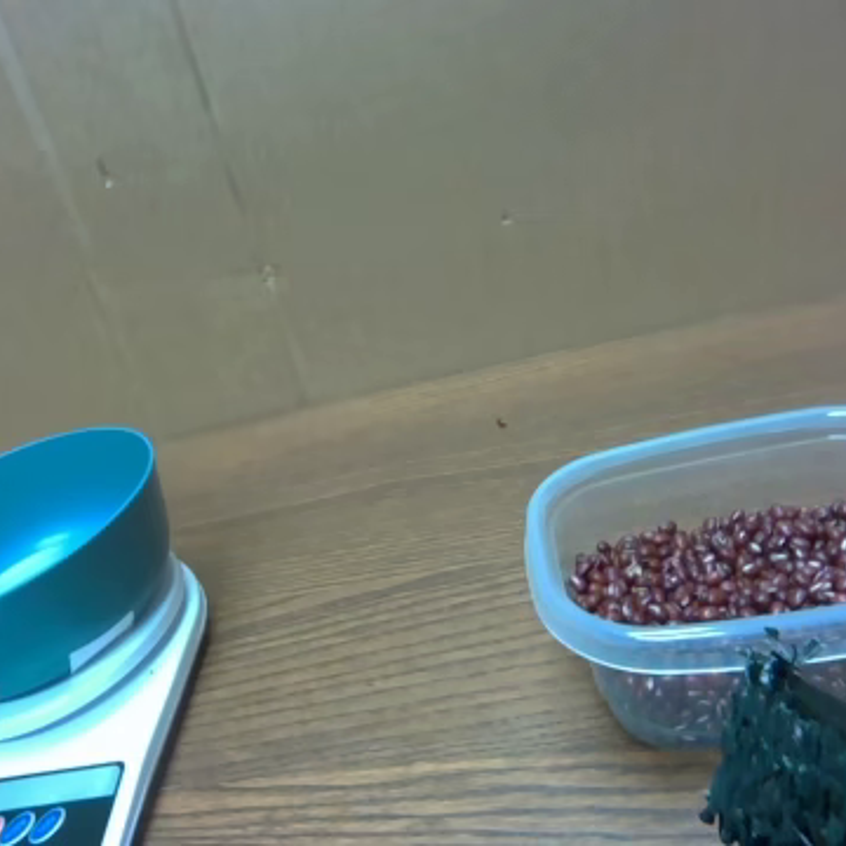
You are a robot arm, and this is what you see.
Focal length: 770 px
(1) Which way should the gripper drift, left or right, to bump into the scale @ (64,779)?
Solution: Left.
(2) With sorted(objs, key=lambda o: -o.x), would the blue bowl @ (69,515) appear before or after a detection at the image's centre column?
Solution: After.
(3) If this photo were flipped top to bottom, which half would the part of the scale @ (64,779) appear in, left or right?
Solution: Left.
